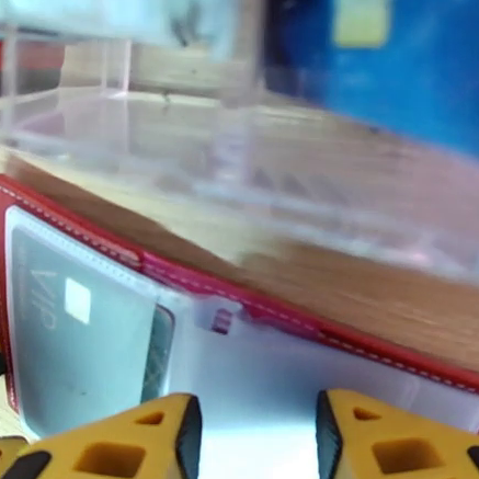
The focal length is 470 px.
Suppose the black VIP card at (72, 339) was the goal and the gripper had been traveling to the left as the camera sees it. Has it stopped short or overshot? Stopped short.
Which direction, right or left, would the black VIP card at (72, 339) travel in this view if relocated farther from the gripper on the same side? Left.
